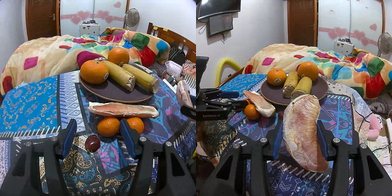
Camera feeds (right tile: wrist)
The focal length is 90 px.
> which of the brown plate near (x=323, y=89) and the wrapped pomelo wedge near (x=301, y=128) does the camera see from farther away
the brown plate
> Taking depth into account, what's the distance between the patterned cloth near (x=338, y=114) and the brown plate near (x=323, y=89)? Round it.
3 in
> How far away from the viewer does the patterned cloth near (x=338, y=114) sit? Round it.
8 in
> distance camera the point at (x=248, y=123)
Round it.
7 in
